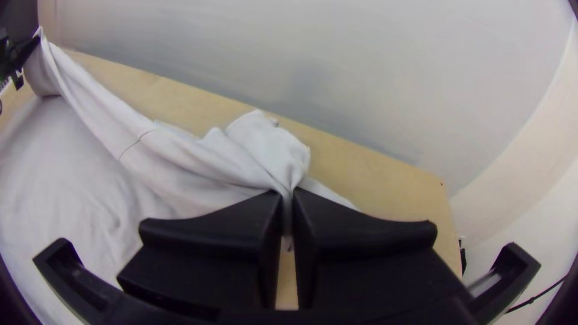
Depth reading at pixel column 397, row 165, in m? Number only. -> 0.332
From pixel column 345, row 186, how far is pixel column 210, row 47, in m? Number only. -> 0.376
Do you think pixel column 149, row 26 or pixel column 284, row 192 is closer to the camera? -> pixel column 284, row 192
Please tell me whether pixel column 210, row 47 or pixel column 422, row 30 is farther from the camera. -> pixel column 210, row 47
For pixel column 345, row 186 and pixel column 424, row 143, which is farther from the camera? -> pixel column 424, row 143
